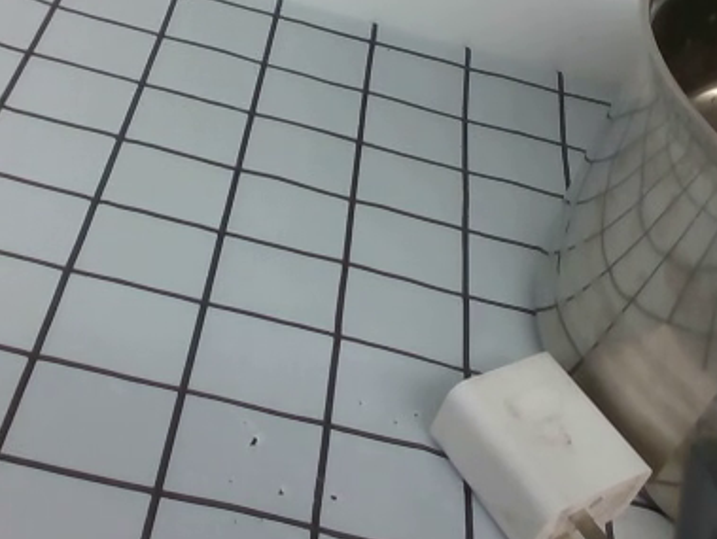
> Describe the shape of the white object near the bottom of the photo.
It is a box-like block with slightly rounded edges.
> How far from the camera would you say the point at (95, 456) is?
About 40.9 cm.
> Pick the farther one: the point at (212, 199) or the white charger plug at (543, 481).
The point at (212, 199).
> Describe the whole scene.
A white plug-like block rests on a pale surface marked with dark grid lines. Beside it, on the right, stands a shiny metal container that reflects the surface and the block. A few small dark specks are scattered on the surface near the bottom.
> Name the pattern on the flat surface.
Dark grid lines
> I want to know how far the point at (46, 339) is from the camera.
About 44.0 cm.
